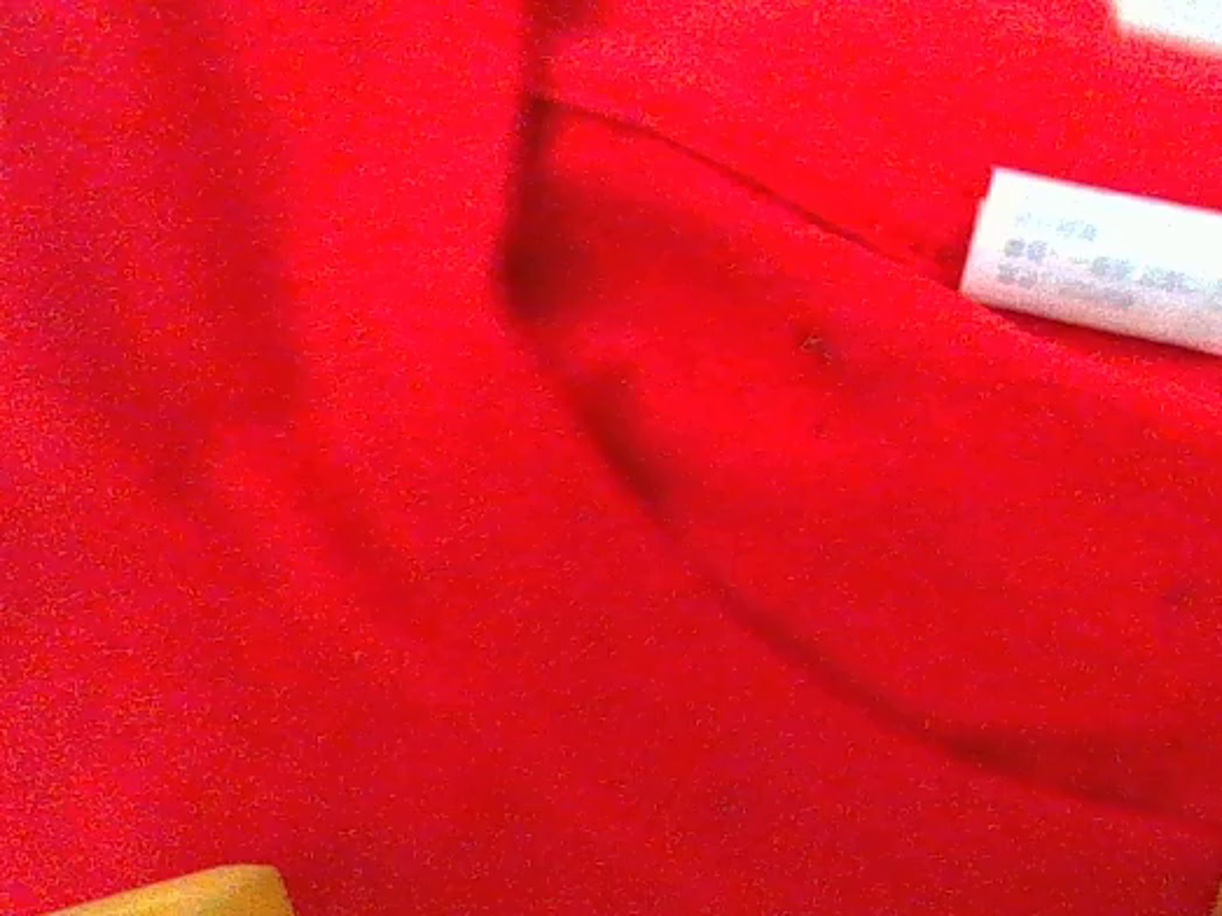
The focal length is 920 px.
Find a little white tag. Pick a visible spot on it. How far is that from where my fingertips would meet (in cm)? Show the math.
Where the fingertips would meet: at (751, 910), depth ≈ 9.3 cm
Little white tag: at (1127, 260), depth ≈ 9.5 cm
Forward = object depth - fingertip depth = 9.5 - 9.3 = 0.2 cm
Right of the fingertips ≈ 3.9 cm
Down from the fingertips ≈ -6.7 cm
Distance = √(forward² + right² + down²) = √(0.2² + 3.9² + (-6.7)²) = 7.8 cm
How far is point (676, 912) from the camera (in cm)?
10.3
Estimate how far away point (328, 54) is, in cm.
10.8
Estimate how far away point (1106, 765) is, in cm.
9.9
